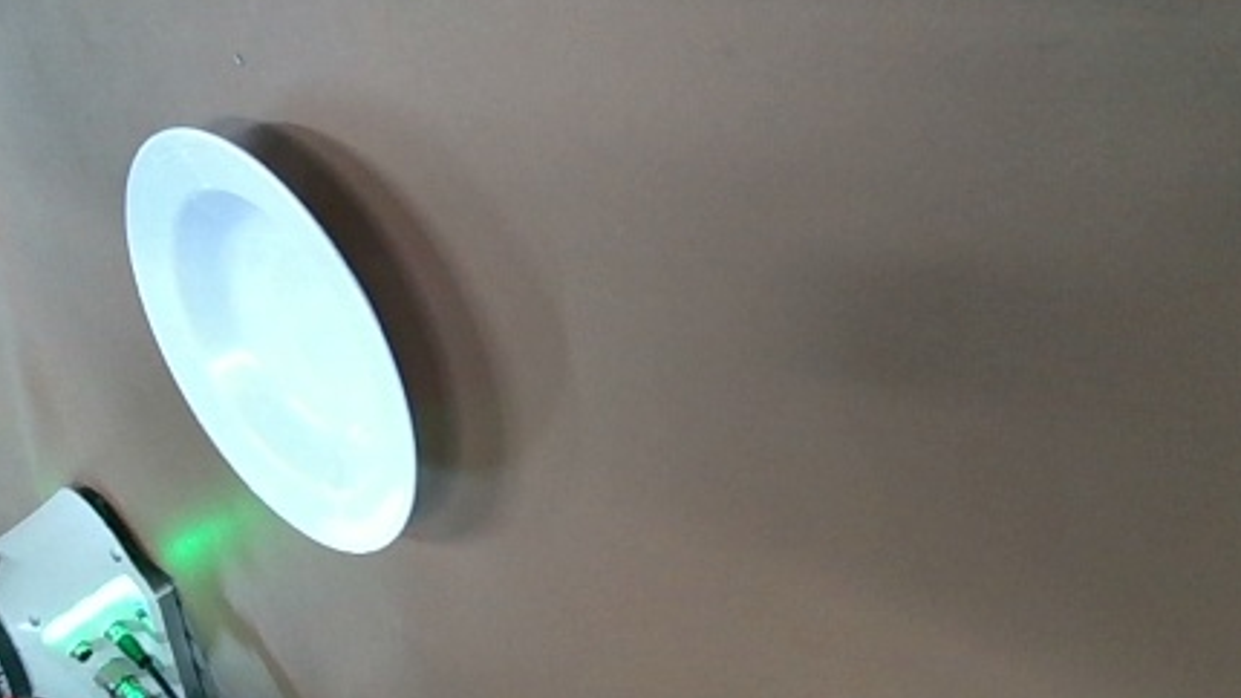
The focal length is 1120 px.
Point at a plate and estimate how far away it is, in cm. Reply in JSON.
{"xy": [264, 321], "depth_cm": 57.0}
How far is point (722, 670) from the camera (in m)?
0.450
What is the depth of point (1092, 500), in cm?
30.2
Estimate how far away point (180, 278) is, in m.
0.571
